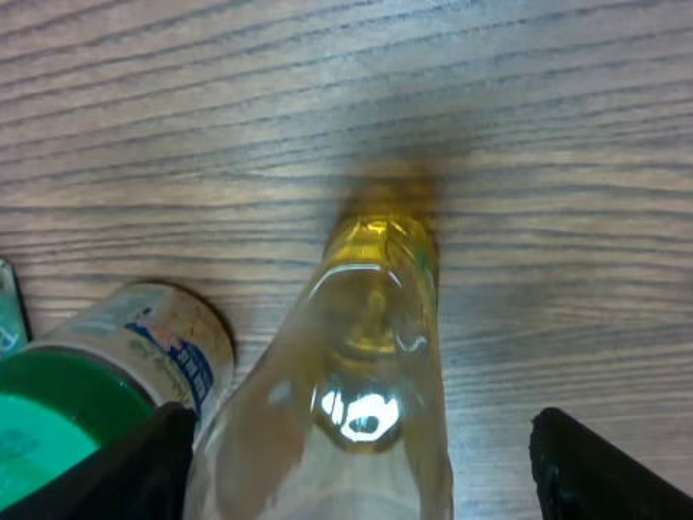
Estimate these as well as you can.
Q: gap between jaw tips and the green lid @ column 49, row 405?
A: 93mm.
